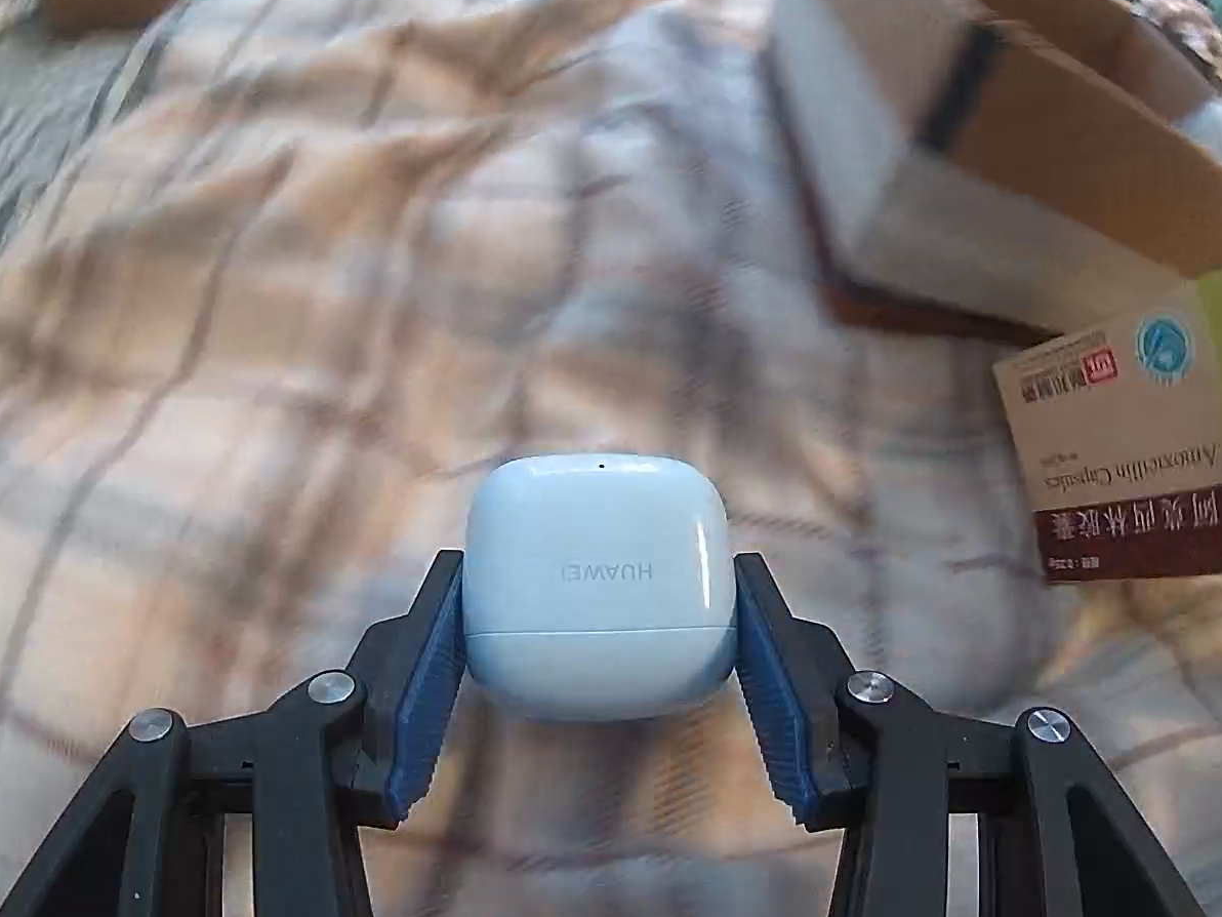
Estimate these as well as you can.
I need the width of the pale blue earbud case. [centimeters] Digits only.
4.7
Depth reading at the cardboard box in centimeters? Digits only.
11.3
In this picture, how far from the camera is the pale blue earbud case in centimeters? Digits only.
10.0
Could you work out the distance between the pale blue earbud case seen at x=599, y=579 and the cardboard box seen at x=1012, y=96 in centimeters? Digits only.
14.3
